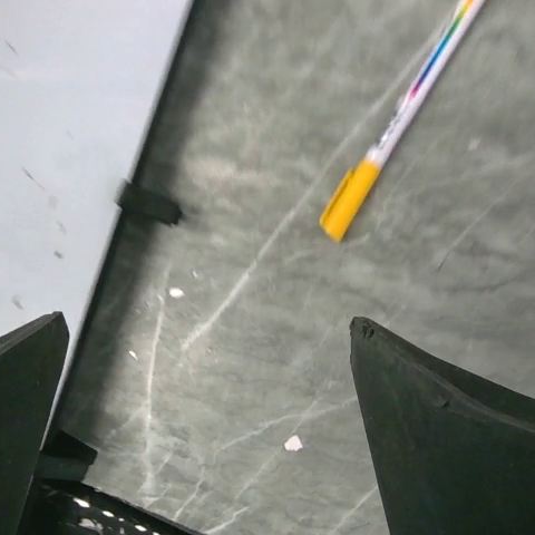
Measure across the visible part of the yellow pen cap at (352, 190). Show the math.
Real span: about 4.1 cm
Endpoints: (327, 233), (370, 161)
Apparent span = sqrt((370 - 327)^2 + (233 - 161)^2) = 84 px
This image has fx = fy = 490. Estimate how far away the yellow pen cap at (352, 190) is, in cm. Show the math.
Depth = focal length * real span / apparent span = 490 * 4.1 / 84 = 23.9 cm
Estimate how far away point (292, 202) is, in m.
0.257
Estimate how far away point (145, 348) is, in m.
0.282
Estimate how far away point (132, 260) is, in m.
0.280
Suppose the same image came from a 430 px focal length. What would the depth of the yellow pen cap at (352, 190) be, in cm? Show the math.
Depth = focal length * real span / apparent span = 430 * 4.1 / 84 = 21.0 cm
